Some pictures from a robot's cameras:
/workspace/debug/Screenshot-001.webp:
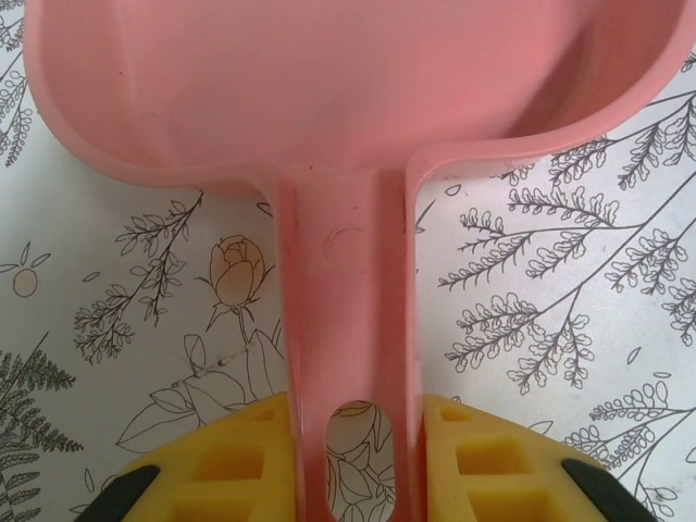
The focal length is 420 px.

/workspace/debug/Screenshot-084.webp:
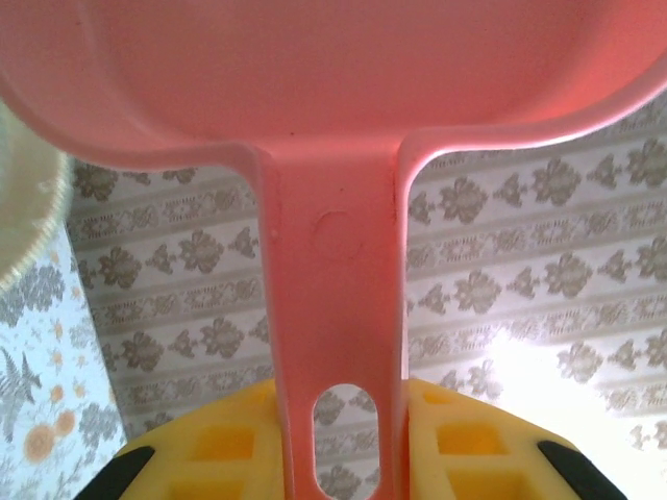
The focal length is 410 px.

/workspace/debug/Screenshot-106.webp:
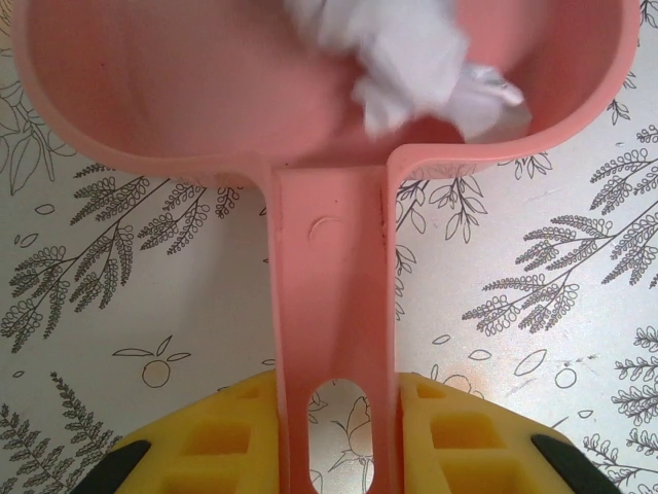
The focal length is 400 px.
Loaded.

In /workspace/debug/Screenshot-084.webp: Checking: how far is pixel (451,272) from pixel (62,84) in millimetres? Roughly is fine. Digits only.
582

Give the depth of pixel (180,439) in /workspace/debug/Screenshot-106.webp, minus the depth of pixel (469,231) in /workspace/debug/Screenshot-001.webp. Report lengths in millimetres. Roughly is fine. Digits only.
-45

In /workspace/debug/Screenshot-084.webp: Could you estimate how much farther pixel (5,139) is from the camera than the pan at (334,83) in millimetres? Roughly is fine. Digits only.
54

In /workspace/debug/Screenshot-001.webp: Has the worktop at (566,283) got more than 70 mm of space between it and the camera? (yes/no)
yes

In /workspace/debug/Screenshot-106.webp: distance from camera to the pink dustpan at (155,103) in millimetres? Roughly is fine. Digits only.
116

